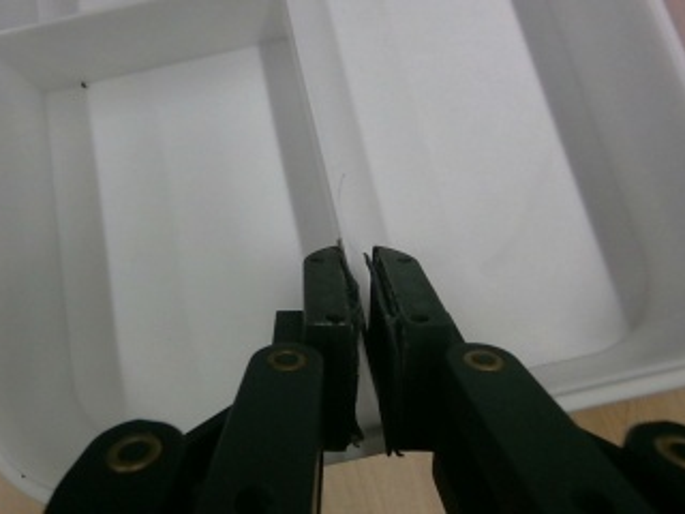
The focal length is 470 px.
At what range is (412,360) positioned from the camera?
0.077 m

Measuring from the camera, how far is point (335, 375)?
0.260ft

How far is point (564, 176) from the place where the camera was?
19.5 cm

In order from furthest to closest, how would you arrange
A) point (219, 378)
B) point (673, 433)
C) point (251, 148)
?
point (251, 148) > point (219, 378) > point (673, 433)

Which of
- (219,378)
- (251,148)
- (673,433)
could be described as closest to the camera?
(673,433)

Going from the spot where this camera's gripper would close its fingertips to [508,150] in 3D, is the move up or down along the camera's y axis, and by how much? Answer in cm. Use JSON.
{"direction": "up", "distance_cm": 5.1}

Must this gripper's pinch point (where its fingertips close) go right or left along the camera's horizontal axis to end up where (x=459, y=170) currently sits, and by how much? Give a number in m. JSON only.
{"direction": "right", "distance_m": 0.047}

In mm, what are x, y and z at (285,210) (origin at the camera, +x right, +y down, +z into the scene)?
(-24, -19, 194)

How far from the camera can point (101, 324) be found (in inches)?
7.22

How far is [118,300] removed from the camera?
0.186 meters

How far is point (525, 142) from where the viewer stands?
201 millimetres

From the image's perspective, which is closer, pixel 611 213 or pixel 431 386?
pixel 431 386

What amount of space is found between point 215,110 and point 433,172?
0.329 feet

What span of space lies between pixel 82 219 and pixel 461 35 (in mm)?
188

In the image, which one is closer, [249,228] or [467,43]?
[249,228]

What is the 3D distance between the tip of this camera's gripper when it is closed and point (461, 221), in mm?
96

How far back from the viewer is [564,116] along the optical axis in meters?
0.196

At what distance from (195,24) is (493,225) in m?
0.149

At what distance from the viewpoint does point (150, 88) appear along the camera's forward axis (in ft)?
0.683

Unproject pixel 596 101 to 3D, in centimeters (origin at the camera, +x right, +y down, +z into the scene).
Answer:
(9.8, -6.0, 18.6)

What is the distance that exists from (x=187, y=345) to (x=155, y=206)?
6.2 cm

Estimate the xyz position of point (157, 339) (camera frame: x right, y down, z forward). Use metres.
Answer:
(-0.074, 0.033, 0.182)

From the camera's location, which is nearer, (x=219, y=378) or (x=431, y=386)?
(x=431, y=386)

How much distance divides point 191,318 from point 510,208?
137 millimetres

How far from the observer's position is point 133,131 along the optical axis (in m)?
0.204

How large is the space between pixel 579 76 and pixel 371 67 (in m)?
0.085

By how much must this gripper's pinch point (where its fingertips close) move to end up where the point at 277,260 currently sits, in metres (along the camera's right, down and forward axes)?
(-0.029, -0.005, 0.076)
